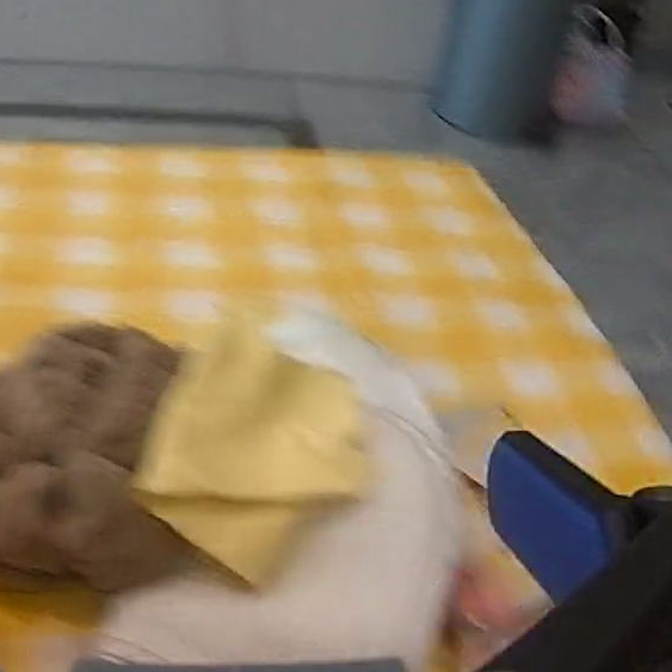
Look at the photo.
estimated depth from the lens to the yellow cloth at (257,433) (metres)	0.34
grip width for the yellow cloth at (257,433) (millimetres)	75
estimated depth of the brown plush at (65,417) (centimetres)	34
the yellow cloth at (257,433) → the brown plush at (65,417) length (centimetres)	8
